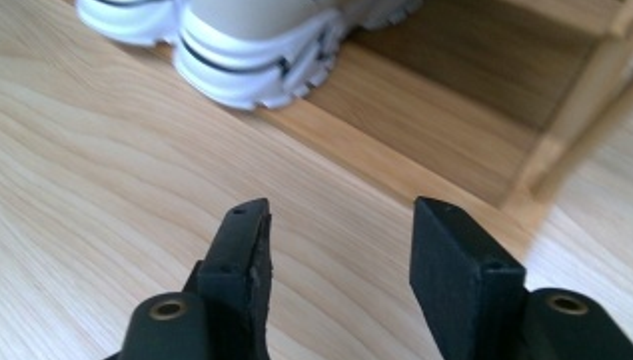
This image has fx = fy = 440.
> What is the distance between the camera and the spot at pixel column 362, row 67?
It's roughly 27.4 centimeters from the lens.
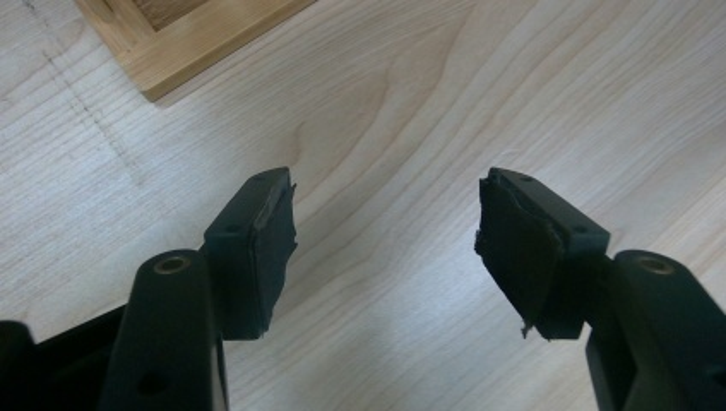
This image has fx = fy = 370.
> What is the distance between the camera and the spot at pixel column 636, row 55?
It's roughly 19.6 centimeters from the lens.
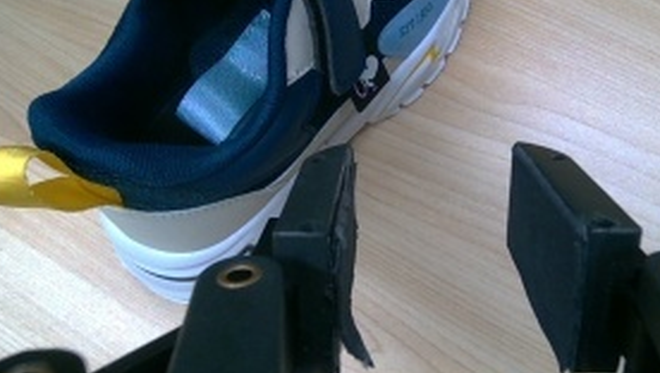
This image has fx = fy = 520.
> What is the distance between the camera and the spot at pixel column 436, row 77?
It's roughly 24.1 centimeters from the lens.
